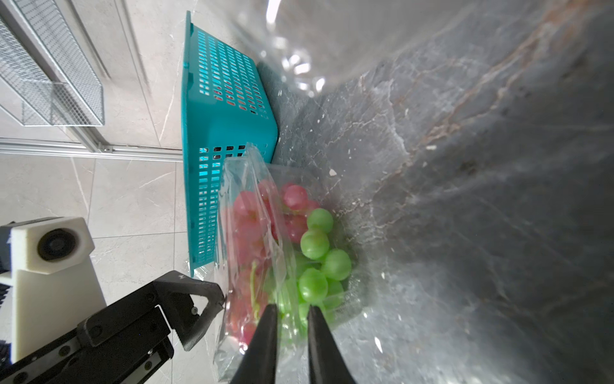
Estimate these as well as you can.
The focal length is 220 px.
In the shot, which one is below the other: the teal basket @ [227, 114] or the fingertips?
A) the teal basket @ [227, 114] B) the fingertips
B

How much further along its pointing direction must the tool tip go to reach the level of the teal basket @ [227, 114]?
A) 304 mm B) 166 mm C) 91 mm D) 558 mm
B

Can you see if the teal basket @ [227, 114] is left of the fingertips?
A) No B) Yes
B

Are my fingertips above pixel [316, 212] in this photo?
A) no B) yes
A

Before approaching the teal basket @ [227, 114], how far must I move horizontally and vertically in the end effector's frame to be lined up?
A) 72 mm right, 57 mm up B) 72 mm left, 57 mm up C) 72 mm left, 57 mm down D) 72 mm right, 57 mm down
B

